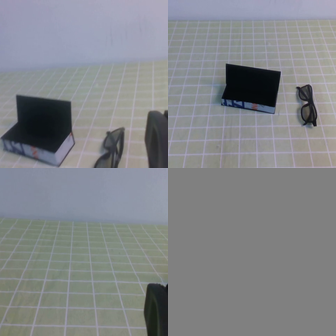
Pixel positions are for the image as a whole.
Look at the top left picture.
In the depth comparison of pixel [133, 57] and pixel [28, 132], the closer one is pixel [28, 132].
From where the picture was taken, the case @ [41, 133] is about 49.2 cm away.
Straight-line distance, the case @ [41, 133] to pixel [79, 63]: 45.7 cm.
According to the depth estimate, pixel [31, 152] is 47.1 cm from the camera.
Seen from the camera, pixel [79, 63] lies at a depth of 89.5 cm.
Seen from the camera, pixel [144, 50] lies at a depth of 78.8 cm.
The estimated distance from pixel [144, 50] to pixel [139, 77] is 13.6 cm.
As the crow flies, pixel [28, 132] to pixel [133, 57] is 49.5 cm.
